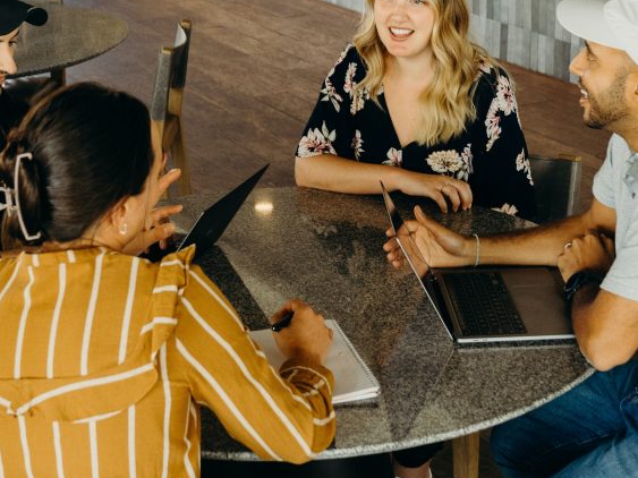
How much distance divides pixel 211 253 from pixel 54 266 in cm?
81

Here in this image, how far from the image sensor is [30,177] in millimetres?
1464

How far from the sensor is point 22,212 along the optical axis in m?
1.47

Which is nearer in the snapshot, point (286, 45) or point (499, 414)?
point (499, 414)

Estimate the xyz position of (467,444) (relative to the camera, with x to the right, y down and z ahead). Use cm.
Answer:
(31, 43, 245)

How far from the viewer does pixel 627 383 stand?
2.07 m

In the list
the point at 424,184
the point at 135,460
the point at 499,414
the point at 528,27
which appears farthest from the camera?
the point at 528,27

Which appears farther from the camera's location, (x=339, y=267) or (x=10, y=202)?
(x=339, y=267)

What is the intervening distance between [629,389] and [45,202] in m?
1.11

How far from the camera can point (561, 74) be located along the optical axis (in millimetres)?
6113

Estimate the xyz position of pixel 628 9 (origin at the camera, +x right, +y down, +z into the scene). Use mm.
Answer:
(471, -349, 1796)

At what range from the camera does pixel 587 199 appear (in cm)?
446

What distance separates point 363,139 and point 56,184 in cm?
130

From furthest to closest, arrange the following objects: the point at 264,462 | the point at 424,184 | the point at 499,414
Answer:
the point at 424,184
the point at 264,462
the point at 499,414

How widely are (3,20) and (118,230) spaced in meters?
0.95

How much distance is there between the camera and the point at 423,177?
2.48m

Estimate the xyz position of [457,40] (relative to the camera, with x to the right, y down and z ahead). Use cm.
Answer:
(30, -43, 258)

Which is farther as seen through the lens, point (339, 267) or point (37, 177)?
point (339, 267)

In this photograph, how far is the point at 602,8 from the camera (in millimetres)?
1887

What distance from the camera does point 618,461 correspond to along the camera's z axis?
1.82m

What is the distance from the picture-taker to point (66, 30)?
4.01m

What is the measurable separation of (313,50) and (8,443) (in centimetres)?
565

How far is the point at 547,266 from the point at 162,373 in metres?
0.97
